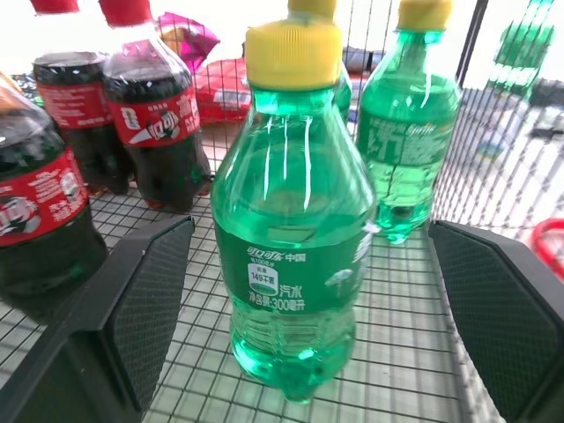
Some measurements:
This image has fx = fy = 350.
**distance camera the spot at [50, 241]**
18.3 cm

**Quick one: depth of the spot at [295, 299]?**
13.0 cm

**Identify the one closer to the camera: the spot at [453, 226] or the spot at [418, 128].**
The spot at [453, 226]

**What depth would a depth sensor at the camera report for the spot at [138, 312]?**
6.4 cm

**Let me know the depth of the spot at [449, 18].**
20.8 cm

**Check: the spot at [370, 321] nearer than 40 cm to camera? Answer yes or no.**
Yes

